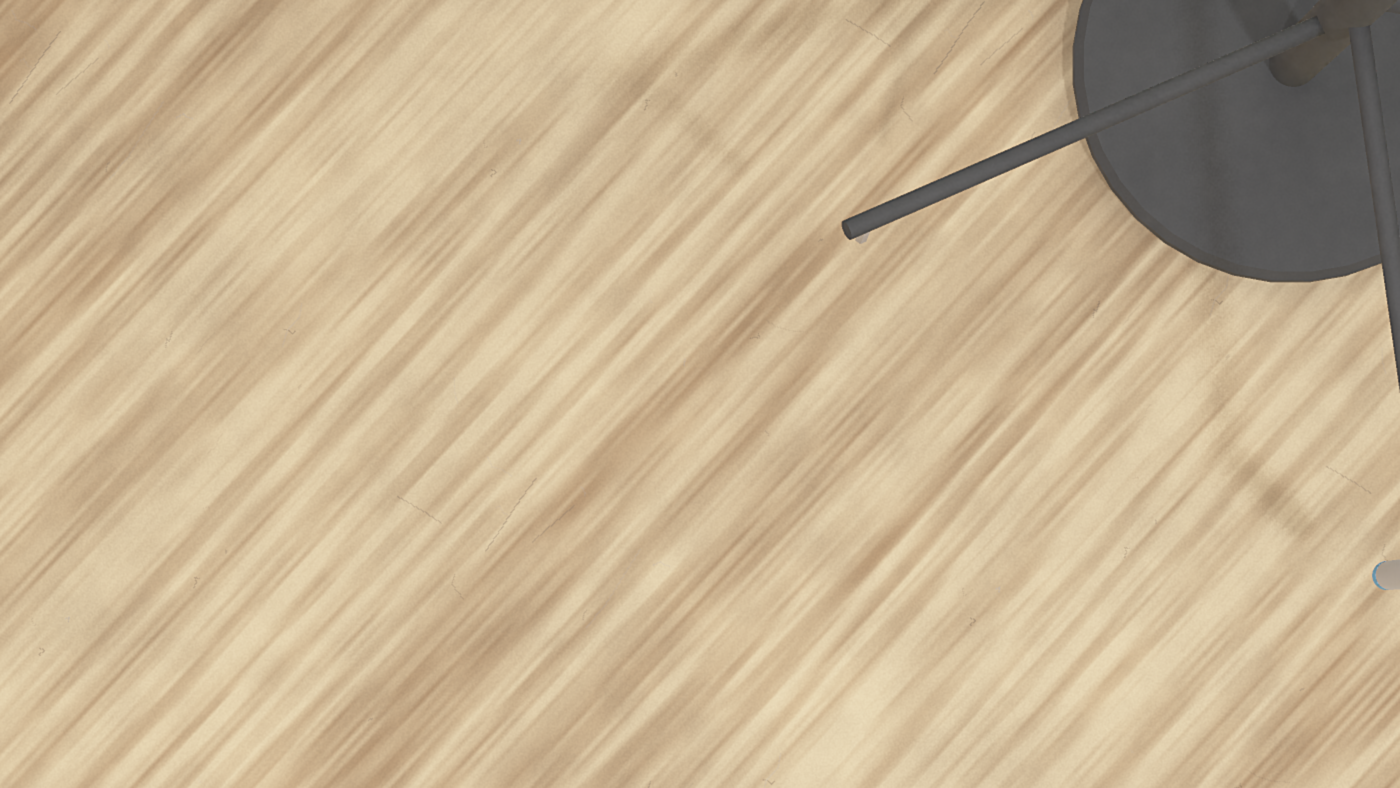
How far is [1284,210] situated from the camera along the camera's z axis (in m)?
1.513

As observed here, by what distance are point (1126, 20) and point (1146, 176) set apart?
0.055m

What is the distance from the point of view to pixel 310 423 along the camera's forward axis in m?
1.523

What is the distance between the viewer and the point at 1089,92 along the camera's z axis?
151.5 cm

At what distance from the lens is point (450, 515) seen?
59.88 inches

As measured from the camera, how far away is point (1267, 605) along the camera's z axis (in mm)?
1519

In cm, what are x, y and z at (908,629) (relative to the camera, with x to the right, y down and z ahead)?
(7.3, 8.2, 151.9)

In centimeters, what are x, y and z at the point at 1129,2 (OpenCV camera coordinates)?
(14.9, -13.6, 151.7)

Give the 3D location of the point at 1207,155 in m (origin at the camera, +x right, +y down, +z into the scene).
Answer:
(0.176, -0.083, 1.514)

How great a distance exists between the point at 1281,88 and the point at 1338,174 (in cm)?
3.6

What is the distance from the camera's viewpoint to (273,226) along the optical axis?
1527 millimetres

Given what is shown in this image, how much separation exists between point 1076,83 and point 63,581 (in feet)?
1.289

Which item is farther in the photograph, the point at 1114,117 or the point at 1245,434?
the point at 1245,434

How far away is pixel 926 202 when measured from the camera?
135.3 centimetres

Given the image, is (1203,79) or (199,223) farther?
(199,223)

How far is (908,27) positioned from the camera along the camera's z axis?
153.0 centimetres

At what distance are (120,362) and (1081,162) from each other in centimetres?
34.3

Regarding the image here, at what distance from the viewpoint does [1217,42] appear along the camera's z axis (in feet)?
4.973

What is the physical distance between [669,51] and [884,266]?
107mm

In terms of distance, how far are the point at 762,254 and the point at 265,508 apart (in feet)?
0.639

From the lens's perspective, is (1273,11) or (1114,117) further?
(1273,11)
